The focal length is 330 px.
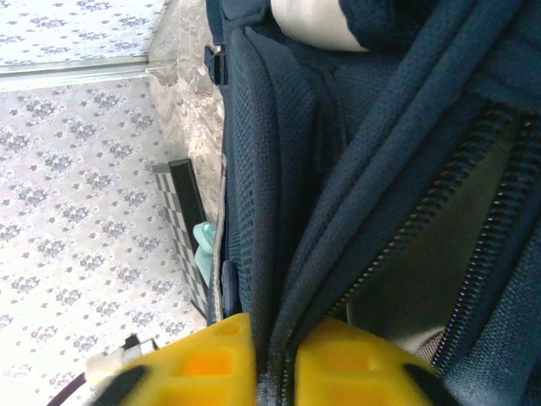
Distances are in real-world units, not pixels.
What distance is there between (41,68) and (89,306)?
0.522 meters

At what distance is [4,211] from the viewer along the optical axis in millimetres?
669

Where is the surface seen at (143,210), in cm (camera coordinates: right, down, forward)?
(-31.4, 1.8, 80.2)

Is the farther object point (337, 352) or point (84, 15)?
point (84, 15)

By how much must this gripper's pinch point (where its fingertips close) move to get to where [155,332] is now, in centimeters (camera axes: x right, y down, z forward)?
(-29.4, 29.1, 73.2)

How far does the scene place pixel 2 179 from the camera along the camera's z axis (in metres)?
0.666

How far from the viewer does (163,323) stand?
0.834 m

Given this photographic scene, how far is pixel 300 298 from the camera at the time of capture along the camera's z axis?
72mm

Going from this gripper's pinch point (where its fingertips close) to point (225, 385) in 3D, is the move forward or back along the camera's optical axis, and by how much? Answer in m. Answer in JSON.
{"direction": "back", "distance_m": 0.036}

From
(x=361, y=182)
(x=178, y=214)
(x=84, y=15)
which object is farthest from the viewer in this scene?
(x=178, y=214)

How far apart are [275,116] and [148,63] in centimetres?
73.2

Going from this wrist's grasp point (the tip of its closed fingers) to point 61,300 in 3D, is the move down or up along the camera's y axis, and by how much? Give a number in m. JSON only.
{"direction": "down", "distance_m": 0.181}

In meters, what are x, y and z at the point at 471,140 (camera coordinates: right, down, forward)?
(0.038, -0.012, 0.063)

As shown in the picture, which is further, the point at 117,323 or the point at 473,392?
the point at 117,323

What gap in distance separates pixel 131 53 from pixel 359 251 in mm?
802

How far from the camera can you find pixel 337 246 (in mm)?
69

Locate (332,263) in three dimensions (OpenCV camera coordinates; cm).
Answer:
(1.3, 1.3, 6.9)

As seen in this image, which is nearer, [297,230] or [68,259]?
[297,230]

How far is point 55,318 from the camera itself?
719mm

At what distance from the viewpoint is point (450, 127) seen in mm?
62

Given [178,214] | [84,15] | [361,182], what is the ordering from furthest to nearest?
[178,214]
[84,15]
[361,182]

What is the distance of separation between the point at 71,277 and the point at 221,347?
804mm

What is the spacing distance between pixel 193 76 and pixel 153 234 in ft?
1.482

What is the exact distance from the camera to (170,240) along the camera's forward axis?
836mm

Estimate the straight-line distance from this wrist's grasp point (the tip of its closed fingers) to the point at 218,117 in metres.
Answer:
0.404

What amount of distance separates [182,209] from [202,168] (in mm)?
99

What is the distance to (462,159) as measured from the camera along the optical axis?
64mm
